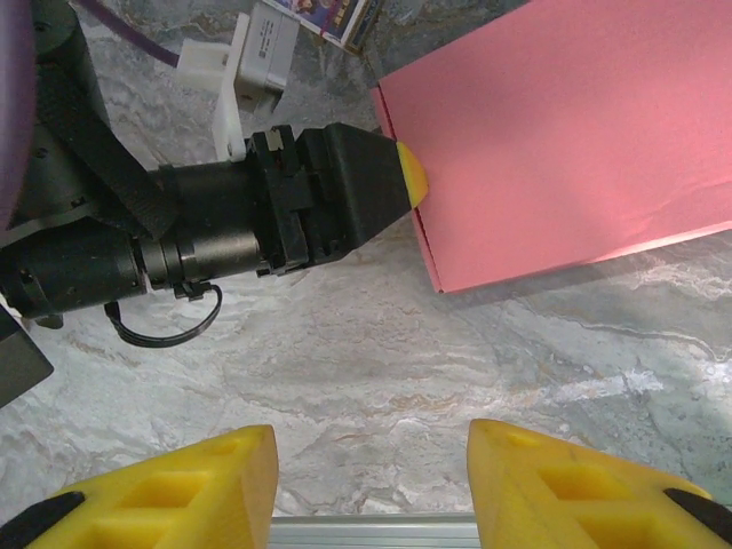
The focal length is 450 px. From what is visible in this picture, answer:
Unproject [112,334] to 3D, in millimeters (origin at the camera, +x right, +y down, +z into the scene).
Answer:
(-261, 61, 454)

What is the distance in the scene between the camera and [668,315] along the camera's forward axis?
0.24m

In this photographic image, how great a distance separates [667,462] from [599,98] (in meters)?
0.20

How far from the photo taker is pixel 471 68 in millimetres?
232

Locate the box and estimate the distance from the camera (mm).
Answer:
(572, 126), 220 mm

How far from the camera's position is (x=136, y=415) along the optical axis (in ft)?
1.51

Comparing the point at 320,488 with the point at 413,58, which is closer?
the point at 413,58

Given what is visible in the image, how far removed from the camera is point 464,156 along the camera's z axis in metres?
0.24

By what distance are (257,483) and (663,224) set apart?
8.51 inches

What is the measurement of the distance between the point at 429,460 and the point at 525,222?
0.609ft

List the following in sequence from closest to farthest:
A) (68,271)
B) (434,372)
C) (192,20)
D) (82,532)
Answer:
(82,532) → (68,271) → (434,372) → (192,20)

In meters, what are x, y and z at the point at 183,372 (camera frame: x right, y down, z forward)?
(-0.173, 0.091, 0.417)

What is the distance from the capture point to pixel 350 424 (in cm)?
34.4

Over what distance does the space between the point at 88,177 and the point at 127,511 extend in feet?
0.42

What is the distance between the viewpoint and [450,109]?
0.24m

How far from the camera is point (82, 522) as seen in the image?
0.06 metres

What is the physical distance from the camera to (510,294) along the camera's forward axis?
0.28m

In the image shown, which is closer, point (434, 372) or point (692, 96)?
point (692, 96)
